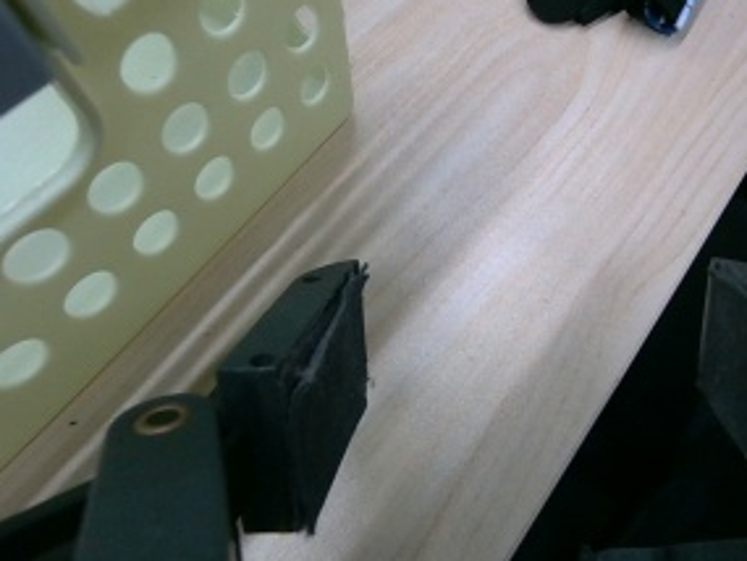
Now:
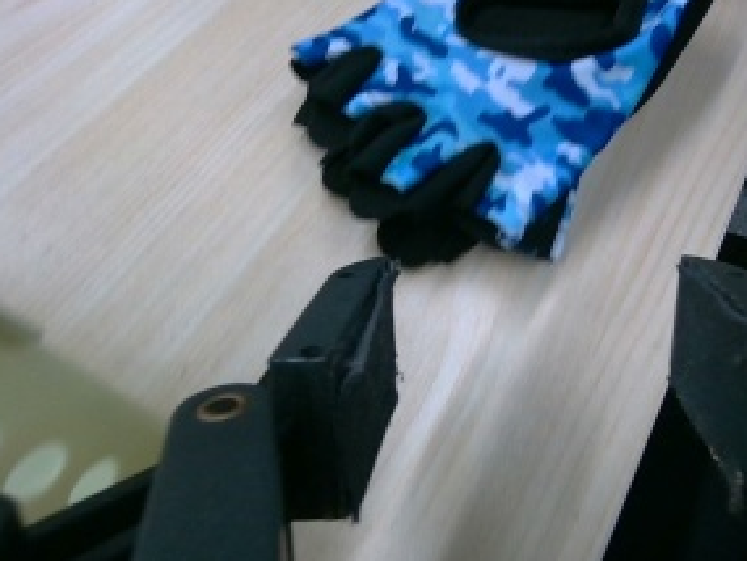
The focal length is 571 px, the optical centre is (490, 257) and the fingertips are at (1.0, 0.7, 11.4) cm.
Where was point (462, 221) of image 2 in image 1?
out of view
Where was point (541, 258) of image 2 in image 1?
[666, 27]
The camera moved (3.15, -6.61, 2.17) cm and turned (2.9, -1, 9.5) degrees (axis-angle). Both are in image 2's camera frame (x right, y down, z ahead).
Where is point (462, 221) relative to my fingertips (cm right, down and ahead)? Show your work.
Same point in image 1: out of view, so can't triangulate
Estimated depth ≈ 14.8 cm
Right of the camera = (x - centre x) × depth / focal length = (462 - 490) × 14.8 / 571 = -0.7 cm
Down from the camera = (y - centre y) × depth / focal length = (221 - 257) × 14.8 / 571 = -0.9 cm
From the fingertips = (right, down, depth) - fingertips = (-0.7, -0.9, 14.8) - (1.0, 0.7, 11.4) = (-1.7, -1.6, 3.4) cm
Would closing now pinch that exact spot? no
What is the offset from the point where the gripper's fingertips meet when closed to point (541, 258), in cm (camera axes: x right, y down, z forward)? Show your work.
Same point in image 1: (666, 27)
Lens distortion: small
Corrected for the turn = (666, 27) rotated by (-2.9, 1, -9.5) degrees = (636, 33)
Parallax in y = 33 - 258 = -225 px
Pixels from centre = 33 - 257 = -224 px
Depth = (focal length × move down - pixels from centre × move ahead) / parallax = (571 × (-6.61) - (-224) × 2.17) / (-225) = (-3774.31 - (-486.08)) / (-225) = -3288.23 / (-225) = 14.6 cm
Right of the camera = (x - centre x) × depth / focal length = (541 - 490) × 14.6 / 571 = 1.3 cm
Down from the camera = (y - centre y) × depth / focal length = (258 - 257) × 14.6 / 571 = 0.0 cm
From the fingertips = (right, down, depth) - fingertips = (1.3, 0.0, 14.6) - (1.0, 0.7, 11.4) = (0.3, -0.7, 3.2) cm
Would closing now pinch that exact spot? no
